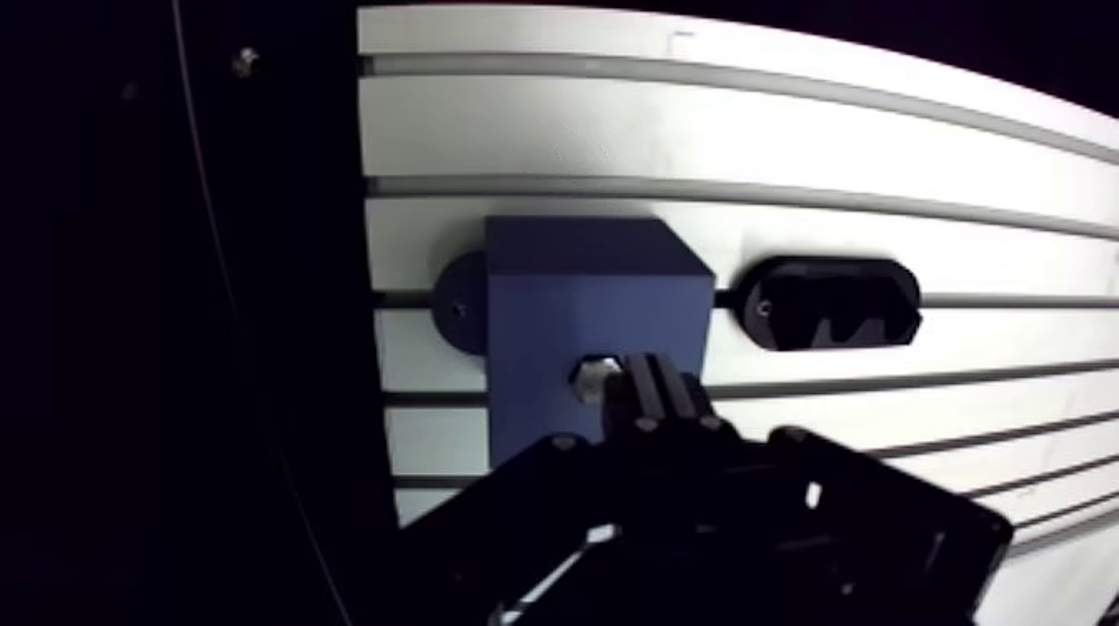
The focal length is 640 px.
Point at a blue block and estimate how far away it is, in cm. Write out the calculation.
Pixel: (600, 285)
Endpoints: (488, 341), (705, 341)
Size in the image = 705 - 488 = 217 px
True size: about 7.3 cm
Depth = focal length * true size / size in the image = 640 * 7.3 / 217 = 21.5 cm
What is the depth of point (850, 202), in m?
0.28
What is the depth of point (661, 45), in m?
0.24
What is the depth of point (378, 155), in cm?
24.7
